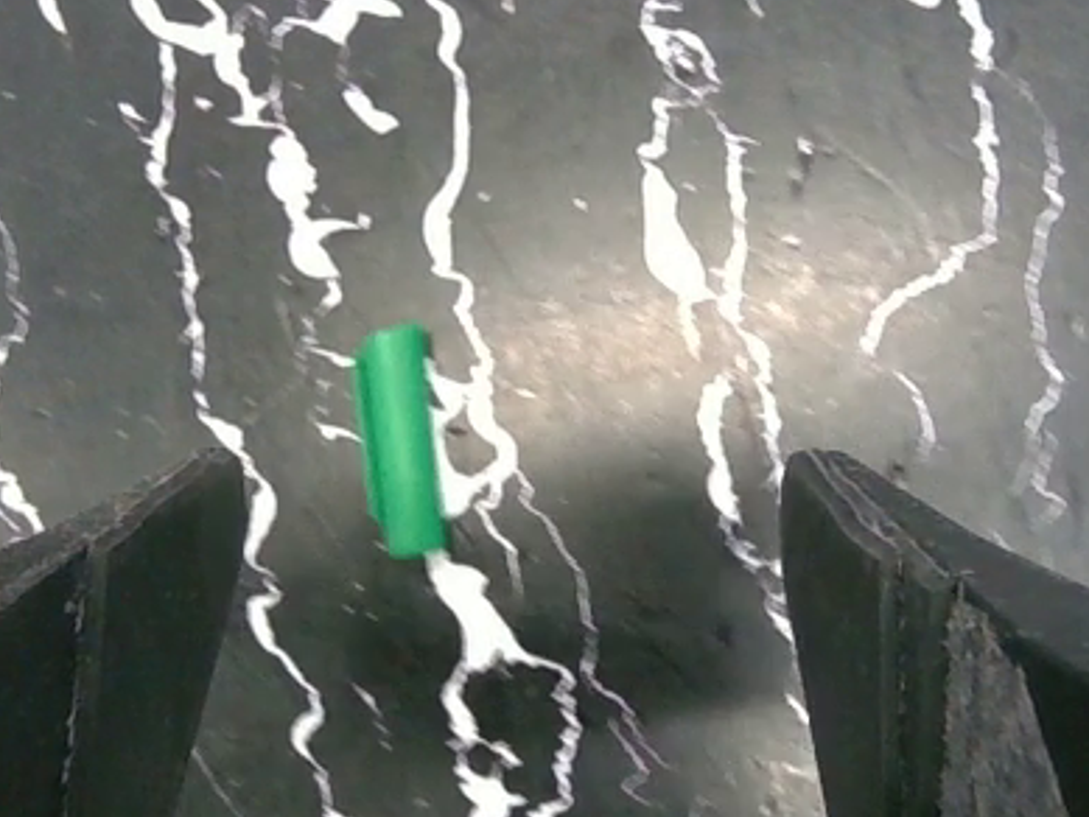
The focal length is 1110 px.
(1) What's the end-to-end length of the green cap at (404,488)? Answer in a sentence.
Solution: The maximum extent of the green cap at (404,488) is roughly 4.1 cm.
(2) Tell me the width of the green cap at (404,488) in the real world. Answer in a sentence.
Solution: A grasp on the green cap at (404,488) requires a jaw opening of about 1.3 cm.
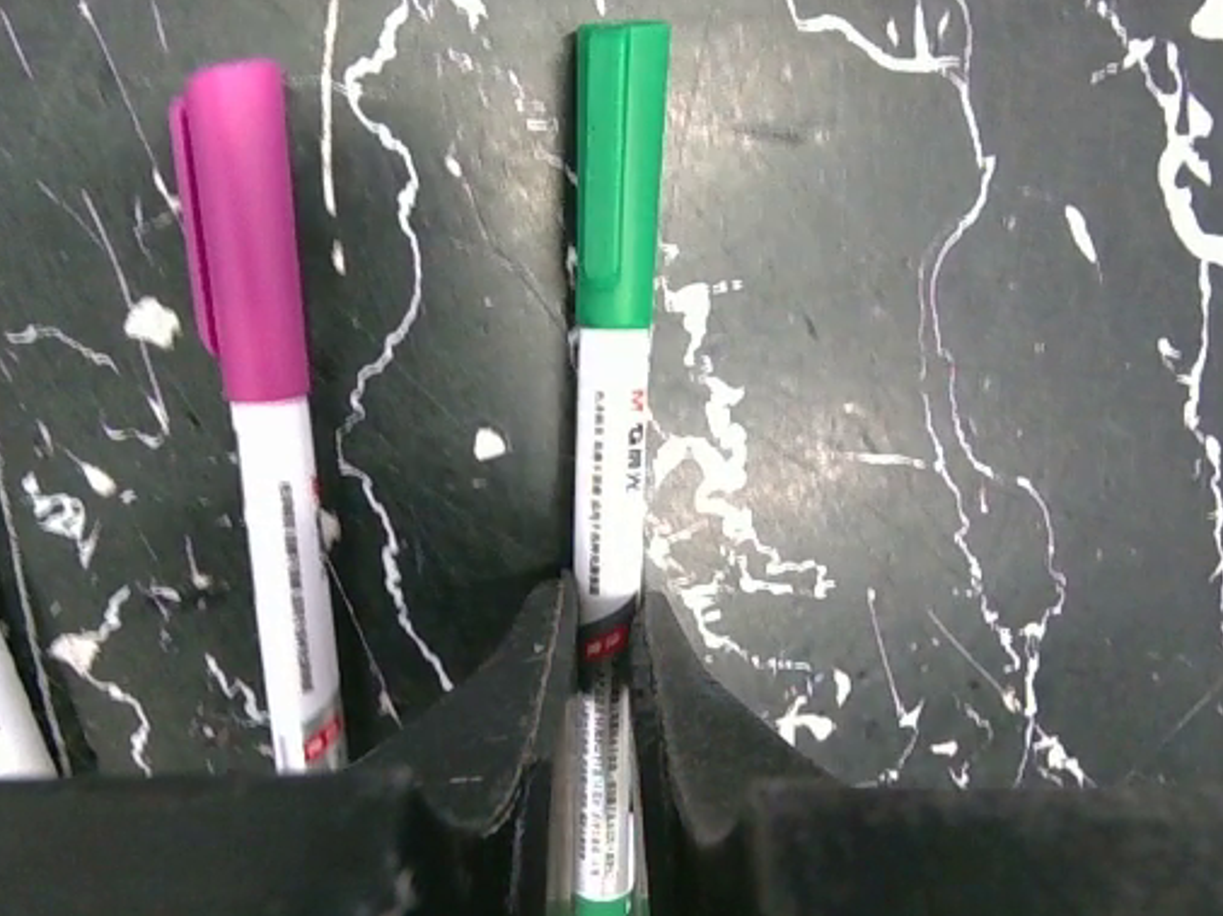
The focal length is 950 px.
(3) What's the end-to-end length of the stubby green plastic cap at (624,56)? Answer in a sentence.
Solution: The maximum extent of the stubby green plastic cap at (624,56) is roughly 3.8 cm.
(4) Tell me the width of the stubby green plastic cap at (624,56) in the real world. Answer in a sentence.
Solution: A grasp on the stubby green plastic cap at (624,56) requires a jaw opening of about 1.1 cm.
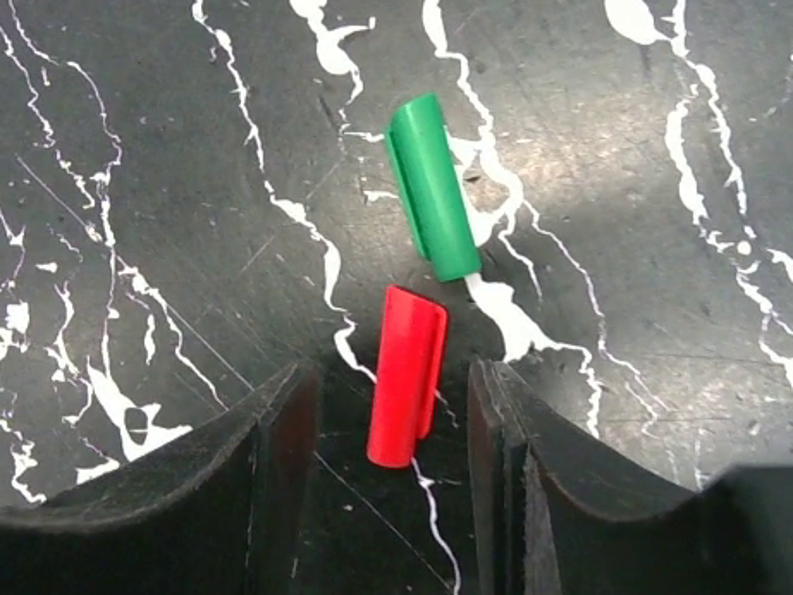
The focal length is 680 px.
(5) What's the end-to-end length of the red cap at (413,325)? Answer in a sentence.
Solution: The maximum extent of the red cap at (413,325) is roughly 4.0 cm.
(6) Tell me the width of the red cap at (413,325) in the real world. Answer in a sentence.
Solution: A grasp on the red cap at (413,325) requires a jaw opening of about 1.5 cm.
